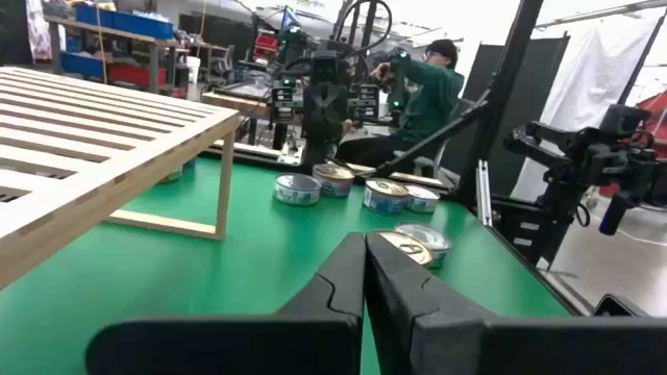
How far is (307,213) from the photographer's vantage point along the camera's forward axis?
58.2cm

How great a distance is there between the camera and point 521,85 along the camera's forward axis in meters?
2.442

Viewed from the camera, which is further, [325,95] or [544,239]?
[544,239]

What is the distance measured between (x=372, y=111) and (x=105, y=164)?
454mm

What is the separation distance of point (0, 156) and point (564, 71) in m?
2.675

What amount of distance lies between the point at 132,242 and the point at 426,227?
1.358 ft

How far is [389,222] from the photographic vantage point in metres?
0.609

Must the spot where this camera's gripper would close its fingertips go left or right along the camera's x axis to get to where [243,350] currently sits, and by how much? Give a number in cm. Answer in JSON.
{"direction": "left", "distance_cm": 2.0}

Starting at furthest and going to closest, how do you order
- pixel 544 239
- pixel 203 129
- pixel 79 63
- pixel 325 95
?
pixel 79 63 → pixel 544 239 → pixel 325 95 → pixel 203 129

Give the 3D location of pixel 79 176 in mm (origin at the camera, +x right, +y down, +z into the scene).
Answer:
(-125, -7, 163)

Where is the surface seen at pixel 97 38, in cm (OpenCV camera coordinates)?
(-229.0, -146.7, 320.0)

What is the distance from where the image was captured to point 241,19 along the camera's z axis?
414.7 cm

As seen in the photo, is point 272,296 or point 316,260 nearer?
point 272,296

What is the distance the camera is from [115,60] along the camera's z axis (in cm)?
323.9

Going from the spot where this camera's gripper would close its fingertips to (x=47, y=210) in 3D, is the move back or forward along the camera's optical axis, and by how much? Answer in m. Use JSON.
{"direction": "forward", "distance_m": 0.024}

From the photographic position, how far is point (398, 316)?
0.068 m

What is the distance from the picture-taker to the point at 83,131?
24.2 cm

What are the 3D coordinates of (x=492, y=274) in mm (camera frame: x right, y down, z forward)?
(235, 126, 505)

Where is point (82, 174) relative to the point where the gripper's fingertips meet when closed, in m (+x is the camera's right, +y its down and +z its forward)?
(-0.136, -0.027, 0.056)

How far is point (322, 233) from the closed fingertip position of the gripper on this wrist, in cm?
41.7

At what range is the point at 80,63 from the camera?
3138mm

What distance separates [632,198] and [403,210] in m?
0.391

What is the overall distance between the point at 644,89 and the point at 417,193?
116.41 inches

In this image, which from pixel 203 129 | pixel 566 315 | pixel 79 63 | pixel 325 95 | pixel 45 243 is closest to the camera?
pixel 45 243

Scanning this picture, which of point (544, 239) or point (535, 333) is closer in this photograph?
point (535, 333)

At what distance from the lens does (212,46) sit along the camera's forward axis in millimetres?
4080

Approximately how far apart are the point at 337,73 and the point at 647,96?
10.170 feet
